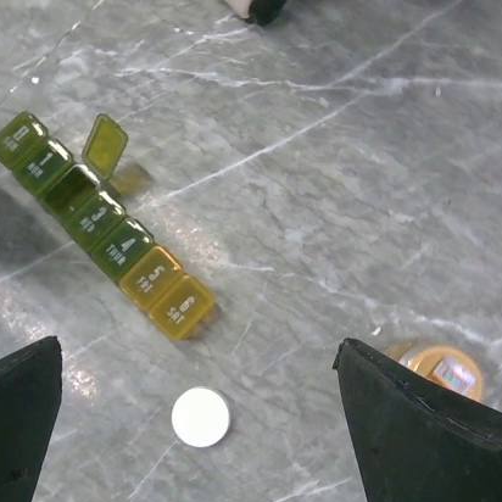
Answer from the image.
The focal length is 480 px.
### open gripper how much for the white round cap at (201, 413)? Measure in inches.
1.5

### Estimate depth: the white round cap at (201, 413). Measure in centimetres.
32.2

